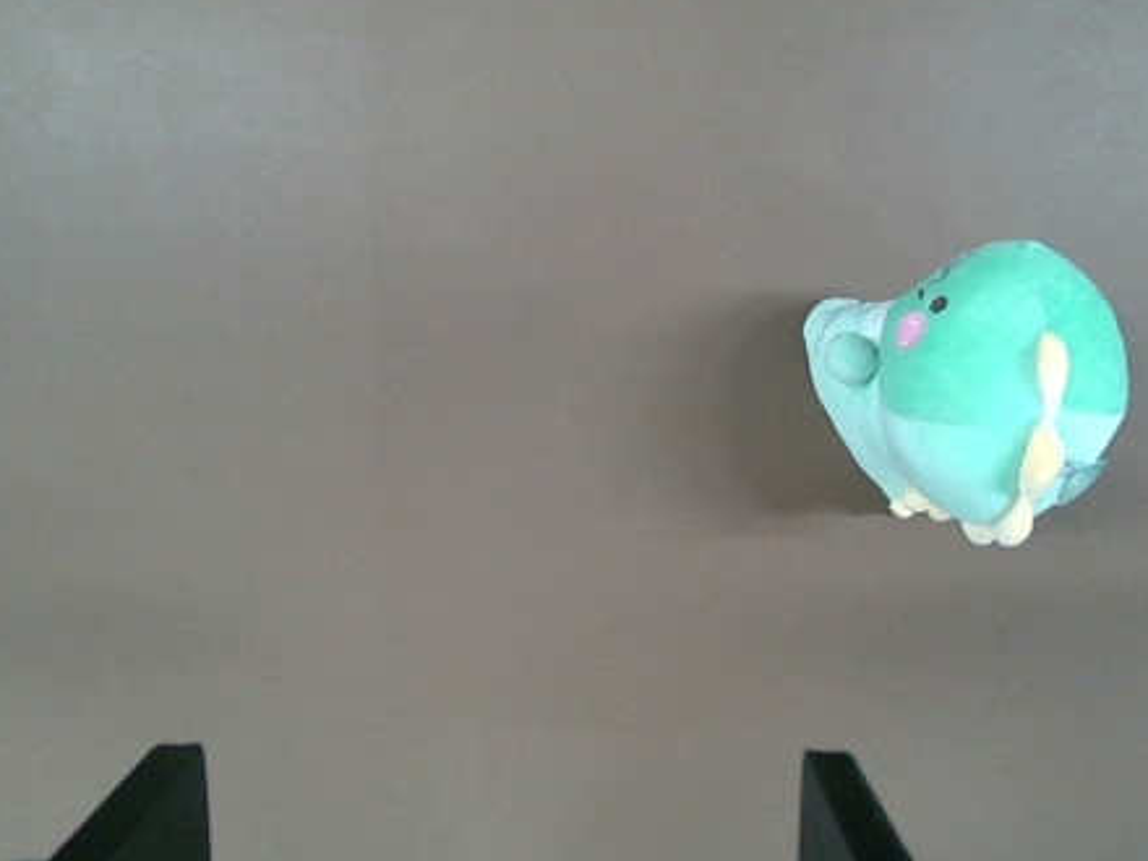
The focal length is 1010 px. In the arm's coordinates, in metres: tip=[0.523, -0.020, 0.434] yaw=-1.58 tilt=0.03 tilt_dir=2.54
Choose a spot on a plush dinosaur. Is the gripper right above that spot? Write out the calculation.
Plush dinosaur: at (977, 390)
Where the gripper would land: (568, 403)
Offset right in the image ~ 0.175 m
Offset up in the image ~ 0.029 m
Image right, in the arm's axes = (cos(yaw), sin(yaw)) = (cos(-1.58), sin(-1.58)) = (-0.009, -1.000)
Image up, in the arm's axes = (-sin(yaw), cos(yaw)) = (1.000, -0.009)
Move = offset right * image right + offset up * image up = 0.175 * (-0.009, -1.000) + 0.029 * (1.000, -0.009) = (0.027, -0.175) m
Goal = tip + move = (0.523, -0.020) + (0.027, -0.175) = (0.550, -0.195) m
Distance to move = sqrt(0.027**2 + (-0.175)**2) = 0.177 m
Lined up (within 0.02 m)? 0.177 >= 0.02, so no
